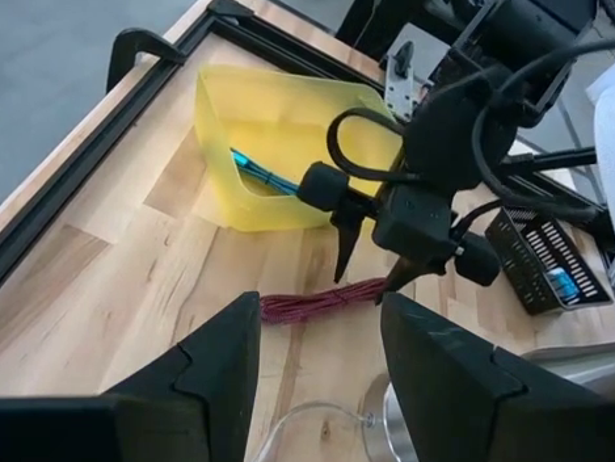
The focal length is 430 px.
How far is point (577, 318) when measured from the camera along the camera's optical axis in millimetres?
576

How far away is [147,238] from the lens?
39.8cm

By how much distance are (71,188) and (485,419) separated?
0.40m

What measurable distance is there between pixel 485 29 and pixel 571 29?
0.06 m

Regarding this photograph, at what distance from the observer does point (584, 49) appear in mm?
281

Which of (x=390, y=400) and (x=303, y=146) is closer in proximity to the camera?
(x=390, y=400)

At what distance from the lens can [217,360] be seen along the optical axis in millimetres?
68

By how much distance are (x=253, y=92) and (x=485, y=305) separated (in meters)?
0.38

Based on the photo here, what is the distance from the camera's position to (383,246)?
33.2cm

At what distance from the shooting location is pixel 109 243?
1.241 feet

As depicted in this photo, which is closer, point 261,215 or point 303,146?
point 261,215

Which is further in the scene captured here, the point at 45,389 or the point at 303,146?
the point at 303,146

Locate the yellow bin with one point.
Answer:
(255, 193)

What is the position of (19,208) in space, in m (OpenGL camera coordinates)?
(-0.239, 0.019, -0.336)

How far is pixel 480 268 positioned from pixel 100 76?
1.77 m

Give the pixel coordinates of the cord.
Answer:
[314,307]

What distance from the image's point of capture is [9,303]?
1.034ft

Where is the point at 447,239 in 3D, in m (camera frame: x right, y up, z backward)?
(0.104, -0.006, -0.322)

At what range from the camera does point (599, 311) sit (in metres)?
0.60
